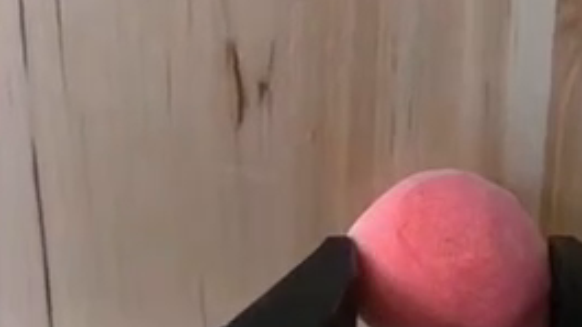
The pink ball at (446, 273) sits 0.097 m from the camera.
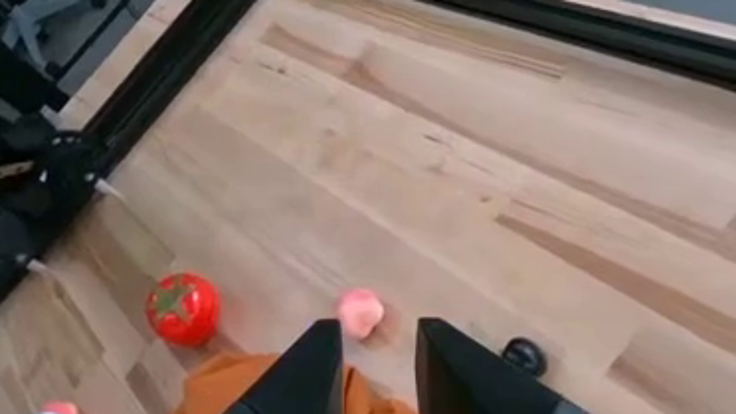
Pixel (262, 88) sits 0.618 m from the camera.
